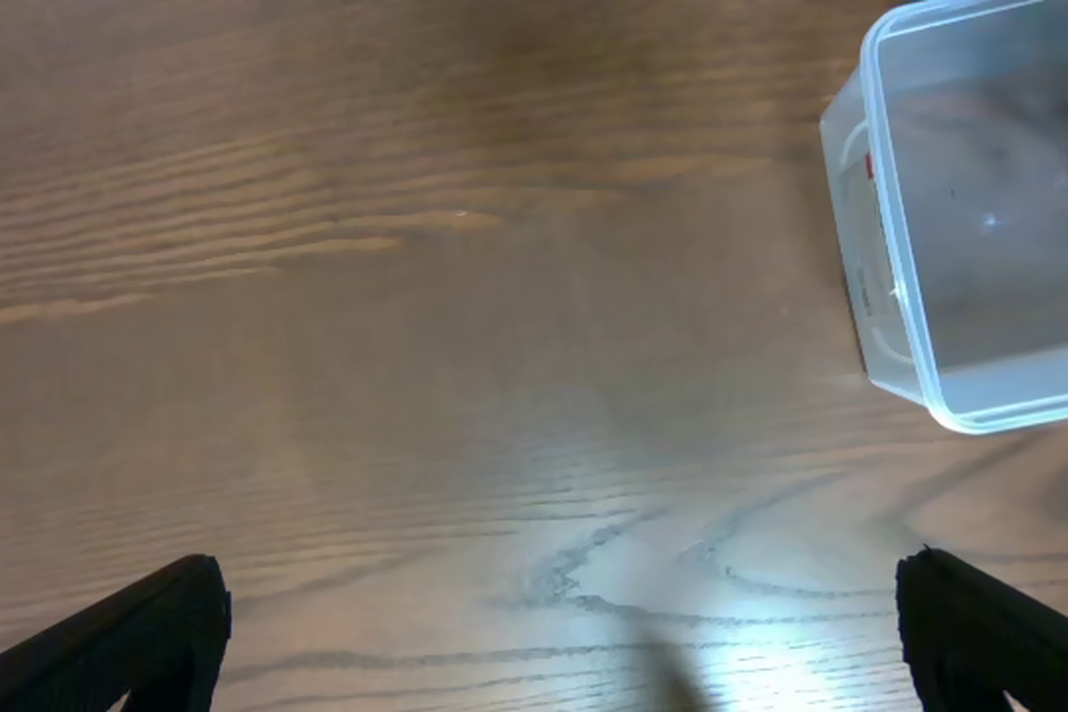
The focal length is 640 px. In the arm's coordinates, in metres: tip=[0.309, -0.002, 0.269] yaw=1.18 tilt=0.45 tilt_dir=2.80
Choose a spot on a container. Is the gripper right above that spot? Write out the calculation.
Container: at (1033, 279)
Spot straight below the gripper: (597, 411)
Offset right in the picture ≈ 0.249 m
Offset up in the picture ≈ 0.080 m
Picture right, in the arm's axes = (cos(yaw), sin(yaw)) = (cos(1.18), sin(1.18)) = (0.381, 0.925)
Picture up, in the arm's axes = (-sin(yaw), cos(yaw)) = (-0.925, 0.381)
Move = offset right × picture right + offset up × picture up = 0.249 × (0.381, 0.925) + 0.080 × (-0.925, 0.381) = (0.021, 0.261) m
Goal = tip + move = (0.309, -0.002) + (0.021, 0.261) = (0.330, 0.259) m
Length of the move = √(0.021² + 0.261²) = 0.262 m
Lined up (within 0.02 m)? 0.262 ≥ 0.02, so no
